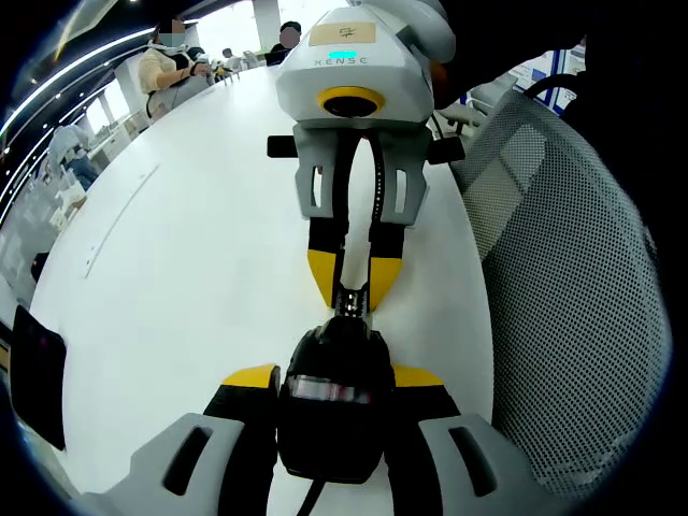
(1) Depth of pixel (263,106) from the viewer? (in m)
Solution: 0.473
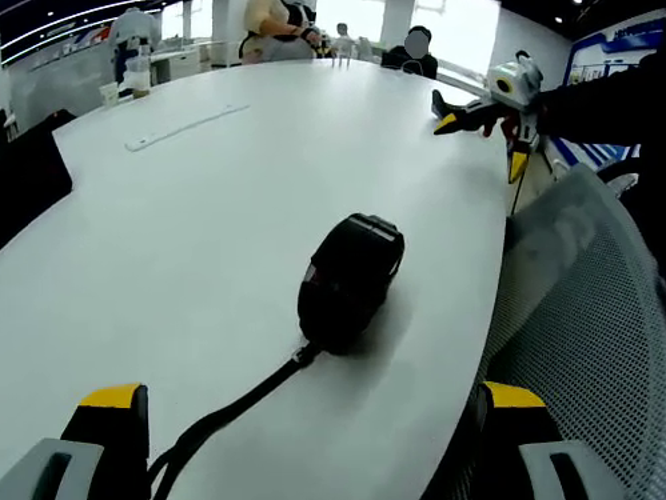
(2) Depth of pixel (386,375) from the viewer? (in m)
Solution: 0.194
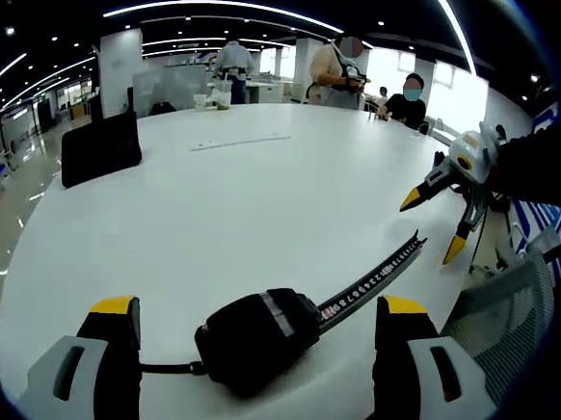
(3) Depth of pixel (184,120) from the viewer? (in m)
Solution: 0.692
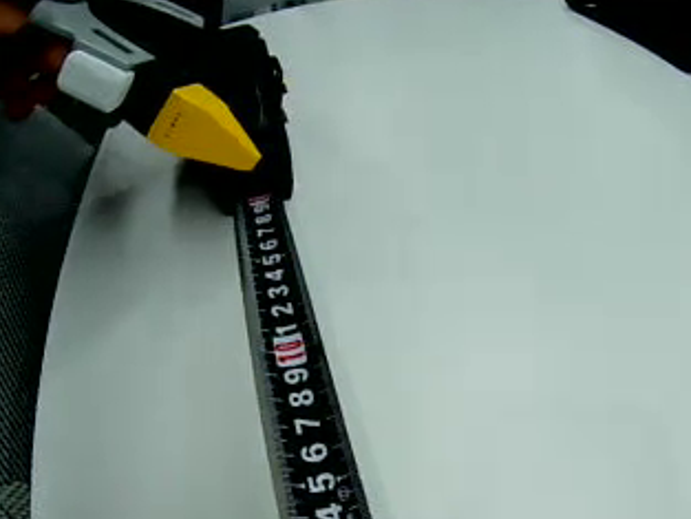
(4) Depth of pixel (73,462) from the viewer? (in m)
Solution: 0.148
